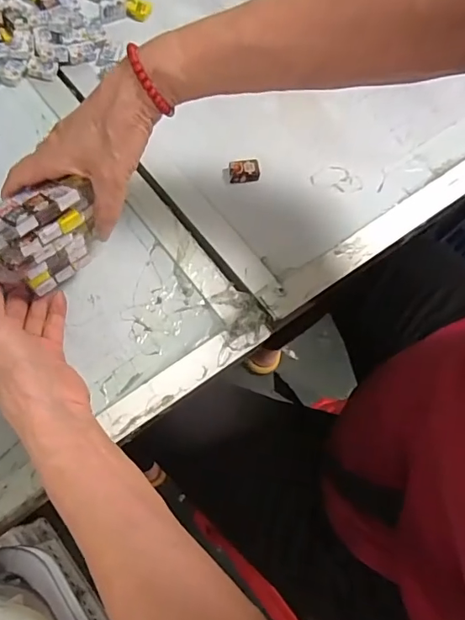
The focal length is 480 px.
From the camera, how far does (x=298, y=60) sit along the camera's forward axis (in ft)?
0.994

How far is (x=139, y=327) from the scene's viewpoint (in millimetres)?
370

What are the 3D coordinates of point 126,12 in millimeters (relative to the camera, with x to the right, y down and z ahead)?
(-113, -291, 495)

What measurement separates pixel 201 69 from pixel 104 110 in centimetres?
6.3

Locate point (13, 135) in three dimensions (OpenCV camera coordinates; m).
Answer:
(-0.202, -0.156, 0.420)

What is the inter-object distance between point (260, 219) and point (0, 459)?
284mm

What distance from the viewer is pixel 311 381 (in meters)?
1.091

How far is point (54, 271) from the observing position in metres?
0.341

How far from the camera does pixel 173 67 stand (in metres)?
0.298

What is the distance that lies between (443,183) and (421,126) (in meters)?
0.064

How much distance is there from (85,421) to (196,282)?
0.161m

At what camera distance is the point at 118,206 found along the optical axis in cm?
33.9

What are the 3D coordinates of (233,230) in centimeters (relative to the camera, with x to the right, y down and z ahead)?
(-0.6, -6.3, 41.9)

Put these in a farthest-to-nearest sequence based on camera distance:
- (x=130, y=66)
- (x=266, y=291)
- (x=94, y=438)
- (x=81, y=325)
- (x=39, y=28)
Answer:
(x=39, y=28) > (x=266, y=291) > (x=81, y=325) > (x=130, y=66) > (x=94, y=438)

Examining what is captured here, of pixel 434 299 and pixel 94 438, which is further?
pixel 434 299

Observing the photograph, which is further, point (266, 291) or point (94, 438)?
point (266, 291)

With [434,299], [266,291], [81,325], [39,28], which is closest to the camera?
[81,325]

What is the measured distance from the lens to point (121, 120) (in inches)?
12.11

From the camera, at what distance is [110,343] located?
1.182 ft

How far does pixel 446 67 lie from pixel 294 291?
16.6 cm

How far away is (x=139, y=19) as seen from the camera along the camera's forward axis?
1.637ft

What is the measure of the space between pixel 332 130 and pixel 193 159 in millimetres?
127

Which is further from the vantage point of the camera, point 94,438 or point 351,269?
point 351,269
